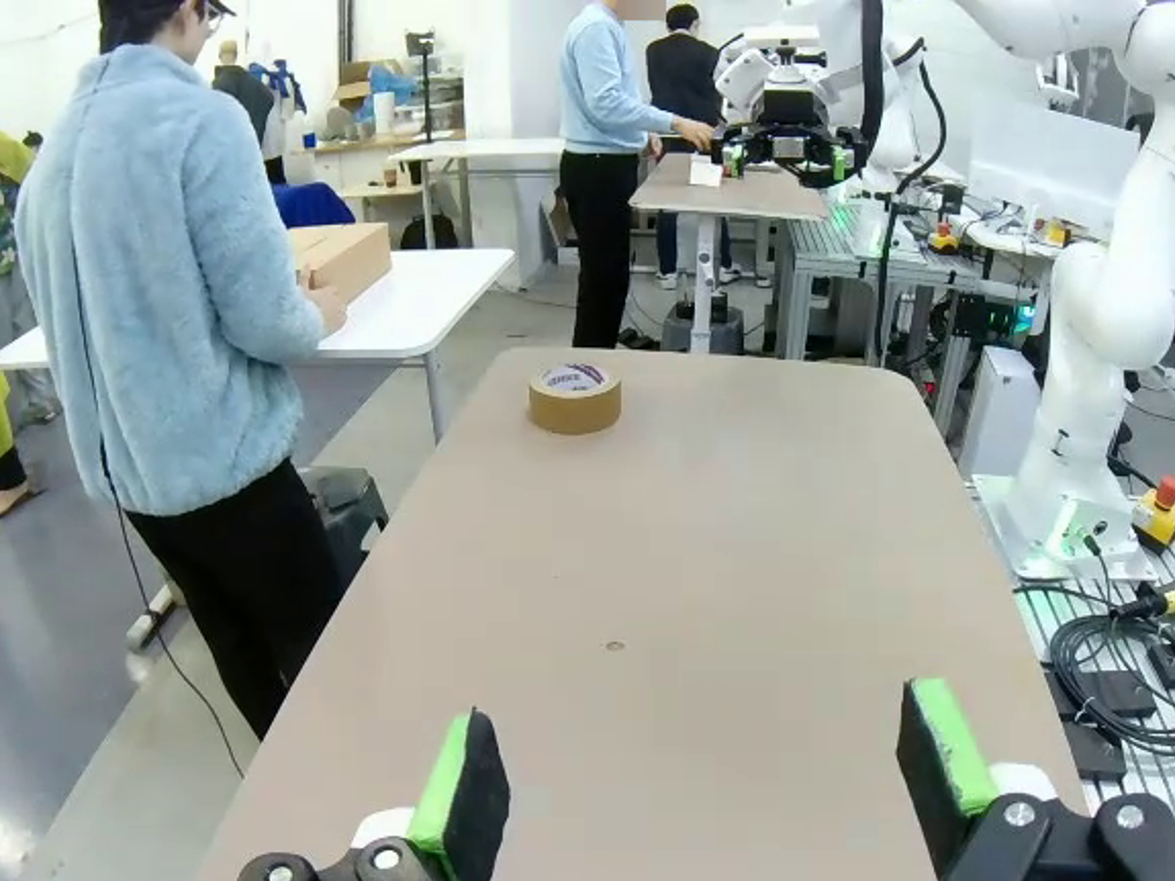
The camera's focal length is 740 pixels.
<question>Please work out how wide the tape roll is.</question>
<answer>11 centimeters</answer>
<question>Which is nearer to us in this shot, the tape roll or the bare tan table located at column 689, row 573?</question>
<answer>the bare tan table</answer>
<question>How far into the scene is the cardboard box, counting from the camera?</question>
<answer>122 centimeters</answer>
